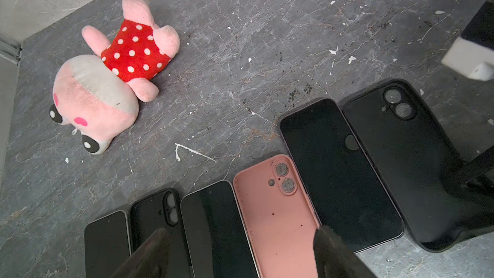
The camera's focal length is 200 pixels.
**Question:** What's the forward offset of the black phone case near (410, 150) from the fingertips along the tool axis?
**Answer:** Close to 11.5 centimetres.

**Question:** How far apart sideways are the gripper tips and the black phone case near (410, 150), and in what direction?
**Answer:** Looks like 17.7 centimetres to the right.

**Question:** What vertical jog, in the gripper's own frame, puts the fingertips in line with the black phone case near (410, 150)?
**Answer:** Move 2.6 centimetres down.

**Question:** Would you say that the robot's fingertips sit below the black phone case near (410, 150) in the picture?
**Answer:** Yes.

